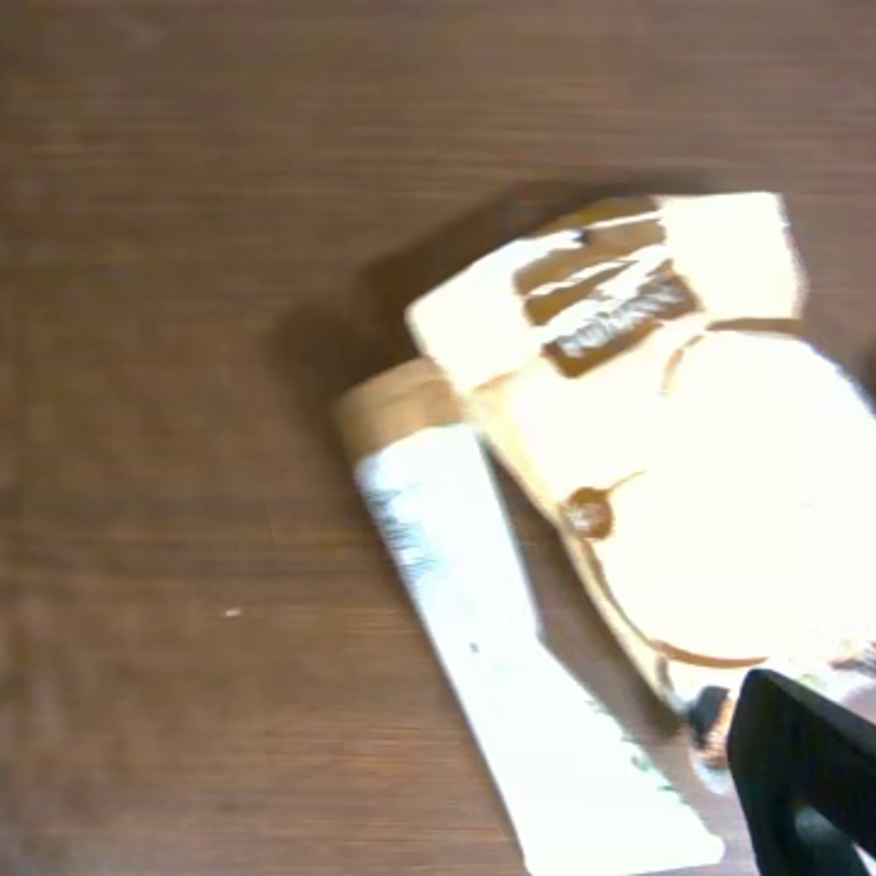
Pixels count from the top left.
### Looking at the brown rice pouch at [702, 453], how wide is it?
It measures about 13.2 cm.

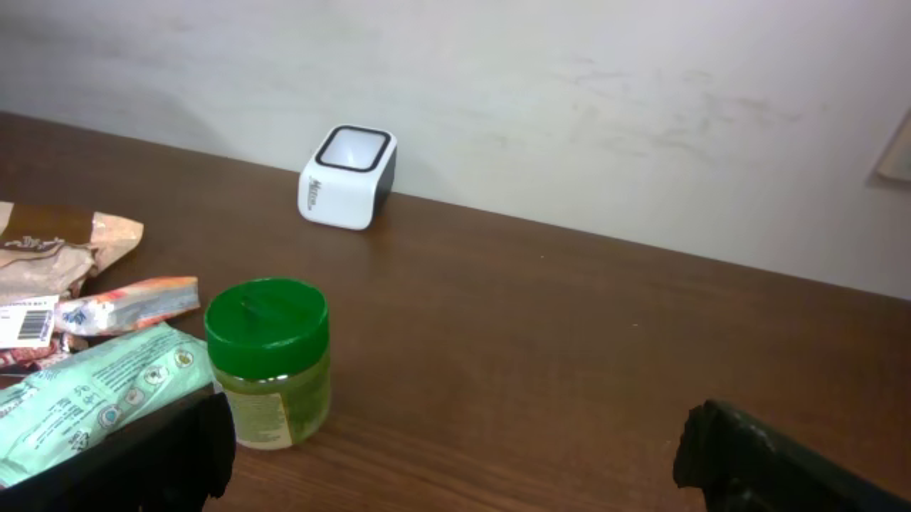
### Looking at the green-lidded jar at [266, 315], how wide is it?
It measures about 6.0 cm.

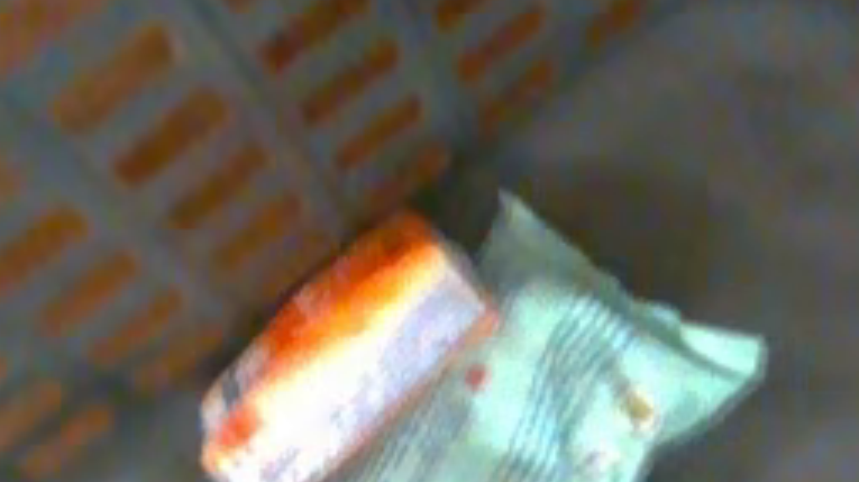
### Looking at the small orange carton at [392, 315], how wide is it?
It measures about 3.9 cm.

